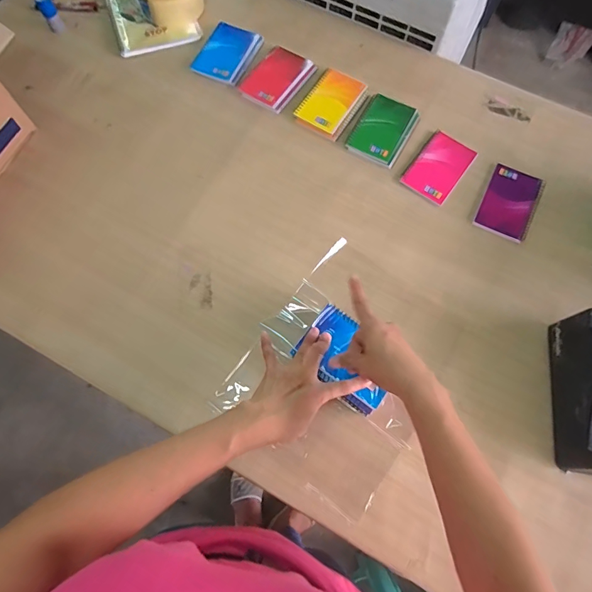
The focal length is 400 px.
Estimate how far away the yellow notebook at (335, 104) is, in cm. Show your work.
Endpoints: (349, 76), (313, 129)
Physical span ≈ 11.8 cm
Span in pixels = sqrt((349 - 313)^2 + (129 - 76)^2) = 64 px
Depth = focal length * physical span / span in pixels = 400 * 11.8 / 64 = 73.8 cm
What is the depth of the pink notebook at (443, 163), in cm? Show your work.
Endpoints: (457, 141), (418, 194)
Physical span ≈ 11.3 cm
Span in pixels = sqrt((457 - 418)^2 + (194 - 141)^2) = 66 px
Depth = focal length * physical span / span in pixels = 400 * 11.3 / 66 = 68.5 cm
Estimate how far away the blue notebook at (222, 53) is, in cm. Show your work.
Endpoints: (243, 28), (209, 78)
Physical span ≈ 11.5 cm
Span in pixels = sqrt((243 - 209)^2 + (78 - 28)^2) = 60 px
Depth = focal length * physical span / span in pixels = 400 * 11.5 / 60 = 76.7 cm
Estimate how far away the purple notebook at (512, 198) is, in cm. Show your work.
Endpoints: (521, 171), (496, 234)
Physical span ≈ 11.2 cm
Span in pixels = sqrt((521 - 496)^2 + (234 - 171)^2) = 68 px
Depth = focal length * physical span / span in pixels = 400 * 11.2 / 68 = 65.9 cm
